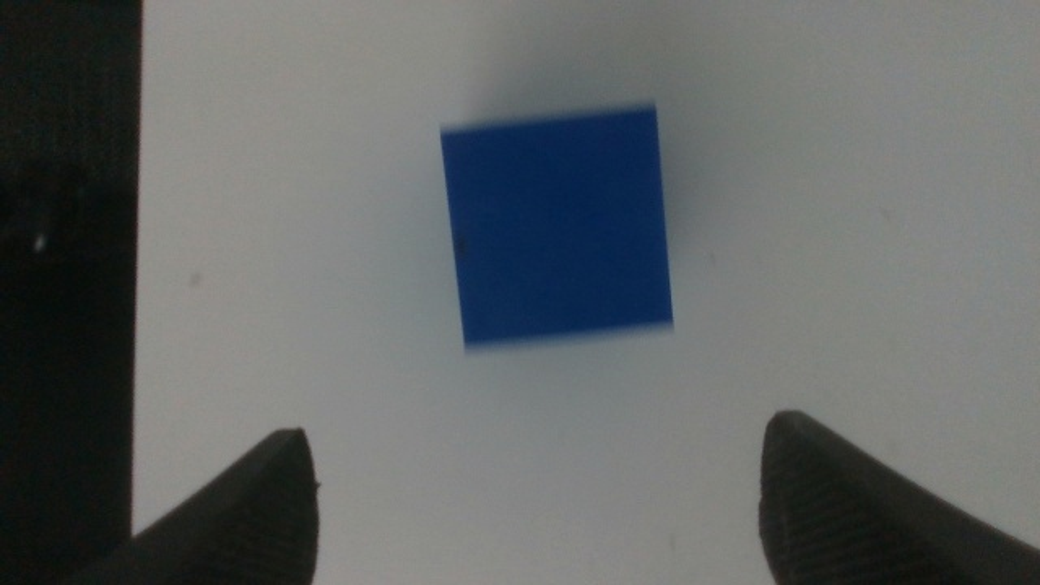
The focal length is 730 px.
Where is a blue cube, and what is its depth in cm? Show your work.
Pixel: (554, 179)
Edge pixels: (547, 120), (571, 331)
Span in pixels = sqrt((571 - 547)^2 + (331 - 120)^2) = 212 px
Actual span ≈ 5.0 cm
Depth = focal length * actual span / span in pixels = 730 * 5.0 / 212 = 17.2 cm
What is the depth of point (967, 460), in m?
0.229
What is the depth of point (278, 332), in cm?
22.6
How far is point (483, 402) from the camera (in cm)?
22.8
